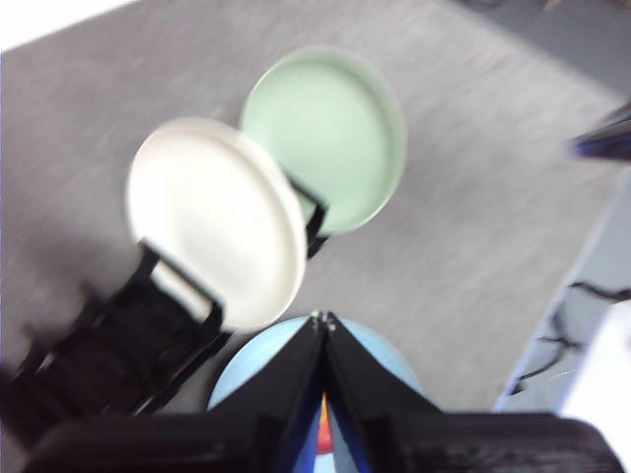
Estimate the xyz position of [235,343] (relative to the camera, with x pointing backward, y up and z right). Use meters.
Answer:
(-0.464, -0.110, -0.091)

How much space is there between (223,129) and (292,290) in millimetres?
148

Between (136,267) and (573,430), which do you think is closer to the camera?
(573,430)

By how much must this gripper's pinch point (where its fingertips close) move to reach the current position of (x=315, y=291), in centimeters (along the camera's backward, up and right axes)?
(-37.6, -3.5, -0.8)

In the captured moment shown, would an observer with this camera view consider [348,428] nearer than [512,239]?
Yes

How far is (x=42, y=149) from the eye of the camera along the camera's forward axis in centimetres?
56.0

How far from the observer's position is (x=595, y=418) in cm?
48.4

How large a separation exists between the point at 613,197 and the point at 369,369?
0.704 meters

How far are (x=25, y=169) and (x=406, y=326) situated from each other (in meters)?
0.488

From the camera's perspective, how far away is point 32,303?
1.498 ft

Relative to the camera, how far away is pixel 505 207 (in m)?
0.618

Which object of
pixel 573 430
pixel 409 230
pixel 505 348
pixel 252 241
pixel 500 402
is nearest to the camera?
pixel 573 430

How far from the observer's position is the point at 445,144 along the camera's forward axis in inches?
26.35

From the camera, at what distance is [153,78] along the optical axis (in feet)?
2.143

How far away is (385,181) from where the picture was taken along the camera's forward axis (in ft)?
1.583

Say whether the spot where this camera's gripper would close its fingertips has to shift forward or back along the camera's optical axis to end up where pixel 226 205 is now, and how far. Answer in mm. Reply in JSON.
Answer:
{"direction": "forward", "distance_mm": 292}

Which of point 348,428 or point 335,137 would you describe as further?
point 335,137

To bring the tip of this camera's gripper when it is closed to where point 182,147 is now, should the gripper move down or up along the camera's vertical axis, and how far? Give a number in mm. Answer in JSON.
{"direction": "up", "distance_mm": 110}

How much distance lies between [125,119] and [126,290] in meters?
0.264

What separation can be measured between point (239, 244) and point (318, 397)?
0.329 metres

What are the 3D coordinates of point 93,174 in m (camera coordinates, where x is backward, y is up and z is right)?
(-0.550, 0.076, -0.281)

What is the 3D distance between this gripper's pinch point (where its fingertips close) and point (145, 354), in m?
0.344

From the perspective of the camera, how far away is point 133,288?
459 mm

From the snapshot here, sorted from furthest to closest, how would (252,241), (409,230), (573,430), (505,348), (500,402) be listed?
(409,230) → (505,348) → (500,402) → (252,241) → (573,430)

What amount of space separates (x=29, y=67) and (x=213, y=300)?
18.94 inches

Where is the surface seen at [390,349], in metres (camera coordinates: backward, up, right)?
(-0.482, -0.121, 0.073)

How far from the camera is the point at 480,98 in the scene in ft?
2.432
